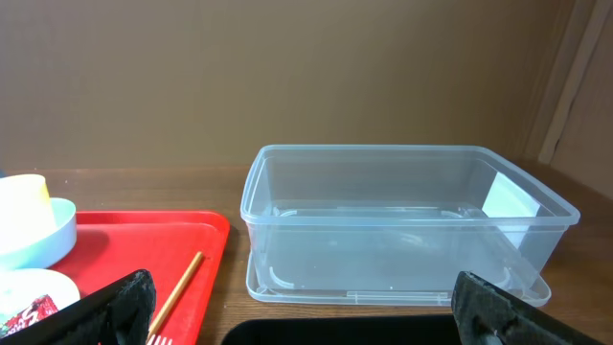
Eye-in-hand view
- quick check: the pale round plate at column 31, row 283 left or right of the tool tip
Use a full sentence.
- To center on the pale round plate at column 31, row 283, the arm must translate left.
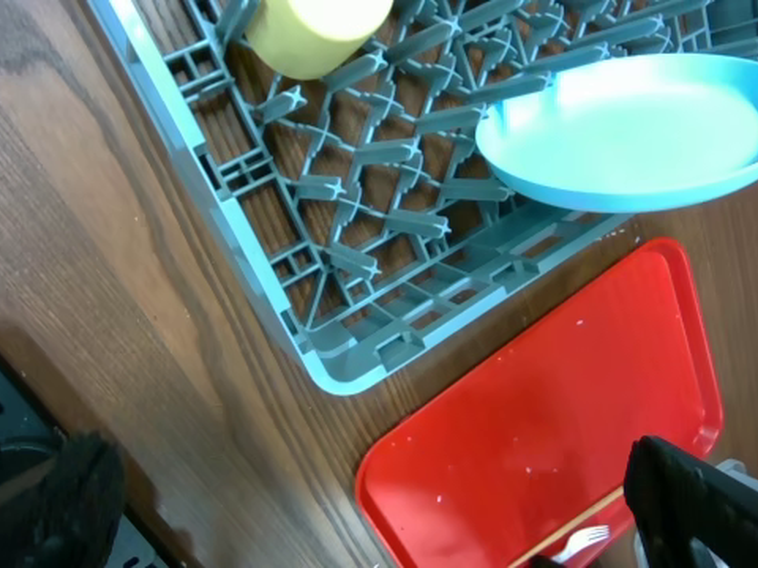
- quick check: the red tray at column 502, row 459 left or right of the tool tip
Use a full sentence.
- To center on the red tray at column 502, row 459, the arm must translate right.
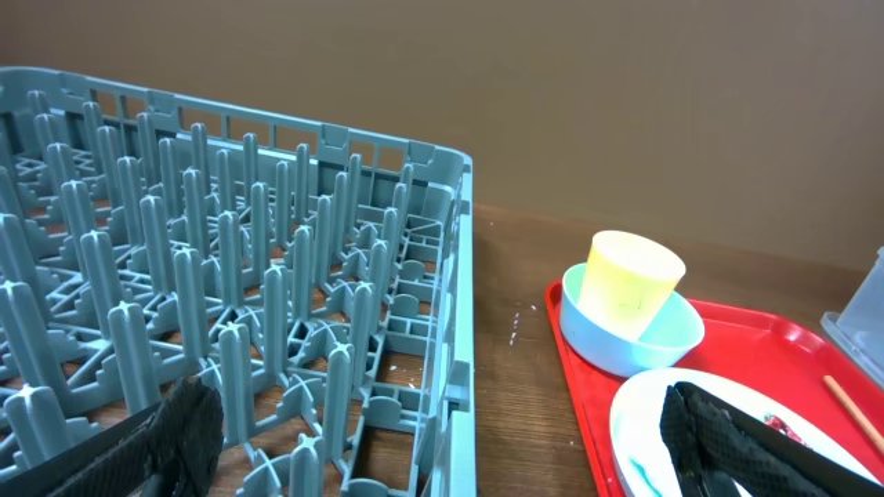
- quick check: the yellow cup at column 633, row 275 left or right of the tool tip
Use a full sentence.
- To center on the yellow cup at column 633, row 275, the arm must translate right.
